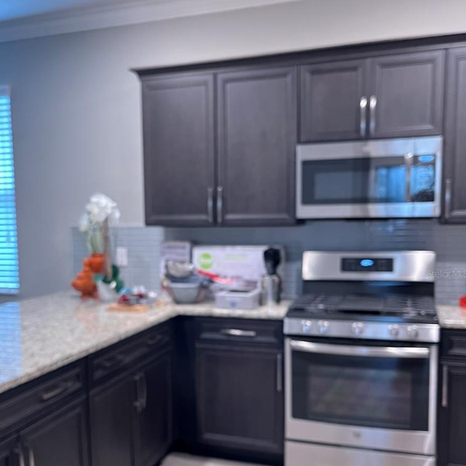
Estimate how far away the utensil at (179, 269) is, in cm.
352.9
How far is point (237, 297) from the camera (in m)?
3.296
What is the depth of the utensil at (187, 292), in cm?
349.8
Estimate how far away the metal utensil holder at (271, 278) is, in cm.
337.9
